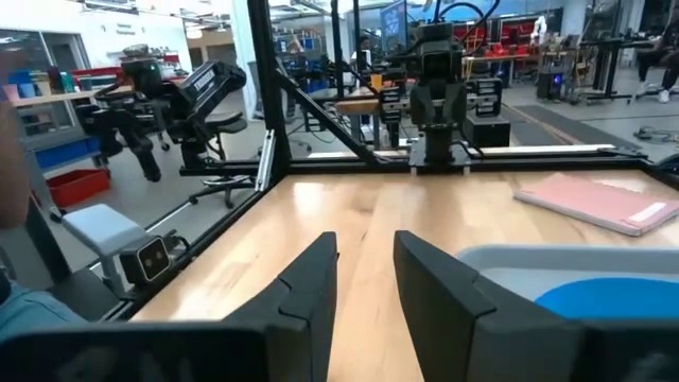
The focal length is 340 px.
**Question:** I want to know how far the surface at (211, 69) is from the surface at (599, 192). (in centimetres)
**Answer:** Roughly 92.8 centimetres.

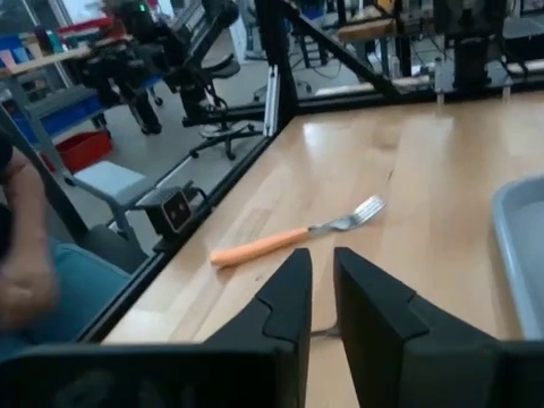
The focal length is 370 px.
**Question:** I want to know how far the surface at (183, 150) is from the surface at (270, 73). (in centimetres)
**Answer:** Roughly 286.6 centimetres.

